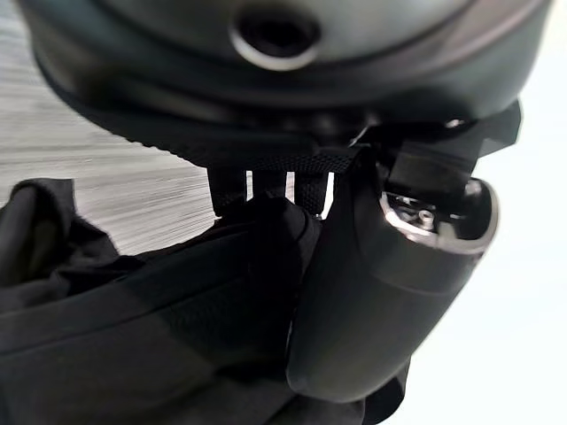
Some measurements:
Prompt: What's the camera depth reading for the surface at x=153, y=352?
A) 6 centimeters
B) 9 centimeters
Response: B

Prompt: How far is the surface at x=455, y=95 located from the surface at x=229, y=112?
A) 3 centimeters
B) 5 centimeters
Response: B

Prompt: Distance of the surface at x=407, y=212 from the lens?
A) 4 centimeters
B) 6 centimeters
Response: B

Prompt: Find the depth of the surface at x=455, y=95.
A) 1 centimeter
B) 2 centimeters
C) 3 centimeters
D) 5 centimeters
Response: D

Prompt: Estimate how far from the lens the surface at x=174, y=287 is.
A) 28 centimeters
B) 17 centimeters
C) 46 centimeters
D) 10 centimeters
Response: D

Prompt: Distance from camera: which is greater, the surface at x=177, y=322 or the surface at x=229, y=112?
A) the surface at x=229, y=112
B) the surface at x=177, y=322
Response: B

